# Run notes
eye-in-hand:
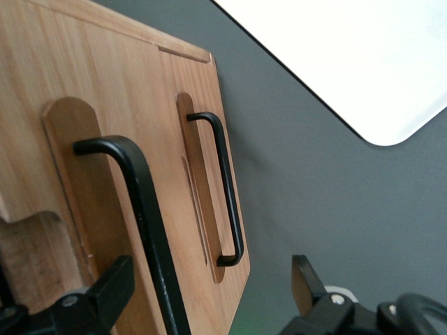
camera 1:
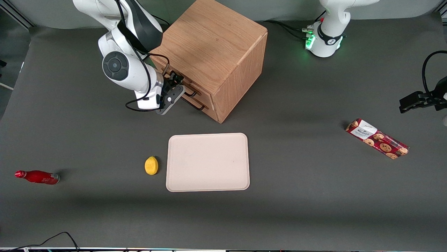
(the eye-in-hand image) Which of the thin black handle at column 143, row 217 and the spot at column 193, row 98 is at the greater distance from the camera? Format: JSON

{"value": "spot at column 193, row 98"}

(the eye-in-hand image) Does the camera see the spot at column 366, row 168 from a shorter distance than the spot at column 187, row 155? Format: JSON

{"value": false}

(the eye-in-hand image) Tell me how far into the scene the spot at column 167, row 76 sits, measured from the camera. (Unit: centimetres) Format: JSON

{"value_cm": 24}

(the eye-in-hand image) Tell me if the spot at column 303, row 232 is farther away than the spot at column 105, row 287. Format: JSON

{"value": true}

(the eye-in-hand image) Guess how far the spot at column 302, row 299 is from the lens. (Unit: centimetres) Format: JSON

{"value_cm": 12}

